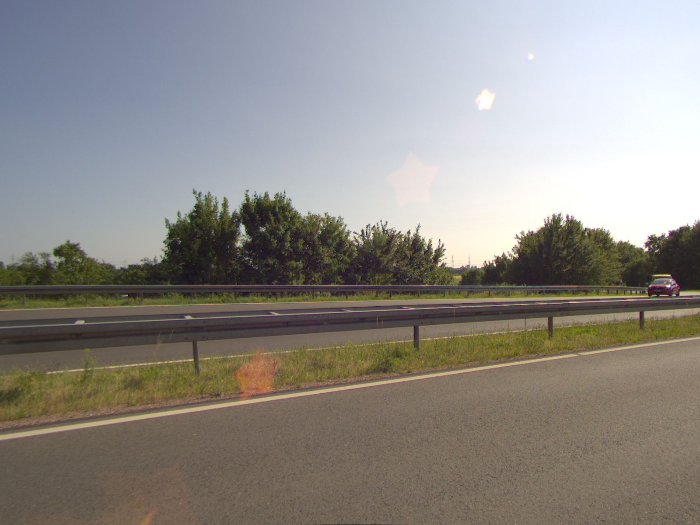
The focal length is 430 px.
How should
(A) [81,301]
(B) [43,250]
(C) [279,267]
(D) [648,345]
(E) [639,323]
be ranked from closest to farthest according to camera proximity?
1. (D) [648,345]
2. (E) [639,323]
3. (A) [81,301]
4. (B) [43,250]
5. (C) [279,267]

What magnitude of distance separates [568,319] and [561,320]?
25 centimetres

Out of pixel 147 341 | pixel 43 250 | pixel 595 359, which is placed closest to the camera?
pixel 147 341

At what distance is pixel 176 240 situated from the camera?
23.7m

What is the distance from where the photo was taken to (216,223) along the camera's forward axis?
929 inches

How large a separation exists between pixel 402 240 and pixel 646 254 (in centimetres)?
6855

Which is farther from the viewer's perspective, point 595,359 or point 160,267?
point 160,267

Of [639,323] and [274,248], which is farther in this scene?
[274,248]

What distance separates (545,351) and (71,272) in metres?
22.4

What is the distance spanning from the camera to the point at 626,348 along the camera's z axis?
8.02m

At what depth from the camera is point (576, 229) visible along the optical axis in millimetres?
41828

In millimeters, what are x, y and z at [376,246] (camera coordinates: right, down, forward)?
(1703, -994, 28297)

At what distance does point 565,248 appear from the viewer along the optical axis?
38771 millimetres

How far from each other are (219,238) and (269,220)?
2.90 meters

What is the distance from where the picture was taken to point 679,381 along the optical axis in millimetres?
5779

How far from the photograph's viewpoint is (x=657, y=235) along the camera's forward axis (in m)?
73.3

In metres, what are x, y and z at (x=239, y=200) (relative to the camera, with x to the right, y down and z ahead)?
(-6.38, -3.43, 24.83)

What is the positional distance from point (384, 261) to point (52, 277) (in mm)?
18509

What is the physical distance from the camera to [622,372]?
618 cm

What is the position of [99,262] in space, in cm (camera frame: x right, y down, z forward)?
(-1216, -1, 2109)

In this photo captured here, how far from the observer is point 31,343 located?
16.2 feet

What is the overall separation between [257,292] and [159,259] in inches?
206

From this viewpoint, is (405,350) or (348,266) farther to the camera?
(348,266)
